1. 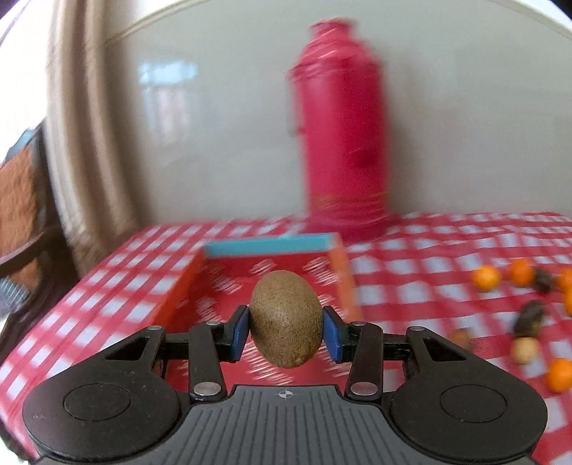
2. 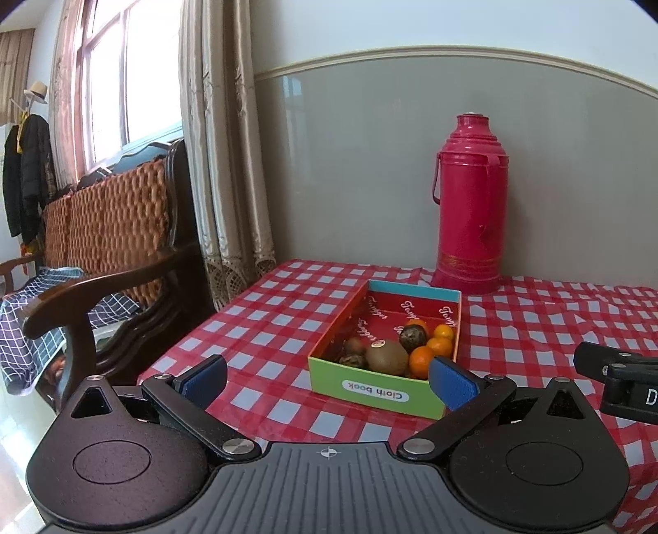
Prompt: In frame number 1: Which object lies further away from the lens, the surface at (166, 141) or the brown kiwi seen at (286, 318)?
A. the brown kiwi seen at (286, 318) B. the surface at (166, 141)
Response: B.

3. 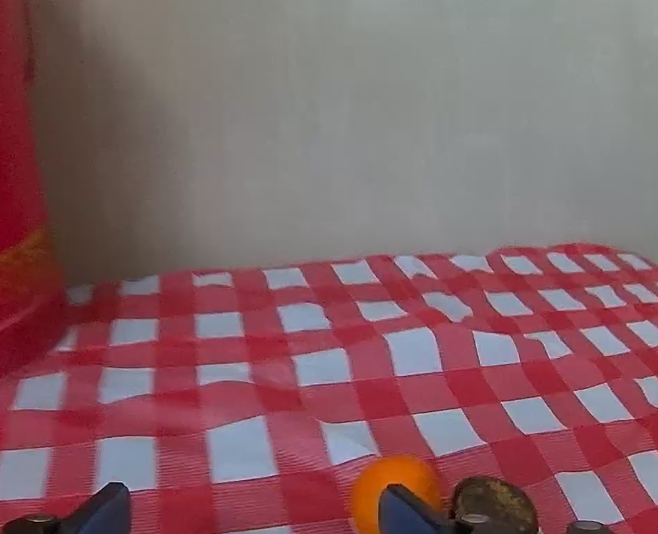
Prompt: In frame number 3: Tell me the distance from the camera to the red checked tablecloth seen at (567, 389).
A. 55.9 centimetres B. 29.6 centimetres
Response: B.

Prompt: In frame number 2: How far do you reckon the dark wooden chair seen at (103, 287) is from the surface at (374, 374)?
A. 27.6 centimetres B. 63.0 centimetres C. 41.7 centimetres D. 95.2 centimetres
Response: B.

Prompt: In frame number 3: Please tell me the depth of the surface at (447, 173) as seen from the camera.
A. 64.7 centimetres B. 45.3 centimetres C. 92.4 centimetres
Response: B.

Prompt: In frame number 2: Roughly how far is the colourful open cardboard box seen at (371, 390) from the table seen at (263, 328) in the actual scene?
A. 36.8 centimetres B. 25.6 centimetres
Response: B.

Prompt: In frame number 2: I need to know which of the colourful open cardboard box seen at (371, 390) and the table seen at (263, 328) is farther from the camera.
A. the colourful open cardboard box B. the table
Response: B.

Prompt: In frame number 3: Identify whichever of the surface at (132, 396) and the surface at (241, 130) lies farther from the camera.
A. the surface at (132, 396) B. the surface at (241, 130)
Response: B.

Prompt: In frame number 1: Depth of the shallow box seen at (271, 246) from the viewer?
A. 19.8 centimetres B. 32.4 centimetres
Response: B.

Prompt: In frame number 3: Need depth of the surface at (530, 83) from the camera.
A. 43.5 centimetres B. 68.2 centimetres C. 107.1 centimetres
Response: A.

